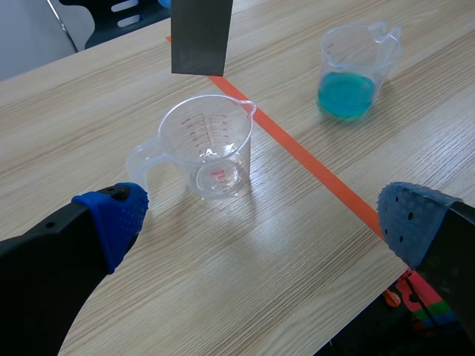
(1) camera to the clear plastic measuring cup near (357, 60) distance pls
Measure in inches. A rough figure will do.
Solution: 16
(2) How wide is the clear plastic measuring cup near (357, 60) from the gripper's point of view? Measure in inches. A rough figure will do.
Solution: 3
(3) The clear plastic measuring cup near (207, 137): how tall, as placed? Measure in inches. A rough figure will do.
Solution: 3
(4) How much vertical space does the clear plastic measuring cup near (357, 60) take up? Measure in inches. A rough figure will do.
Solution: 3
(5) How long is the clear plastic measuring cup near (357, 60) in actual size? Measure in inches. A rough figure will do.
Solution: 5
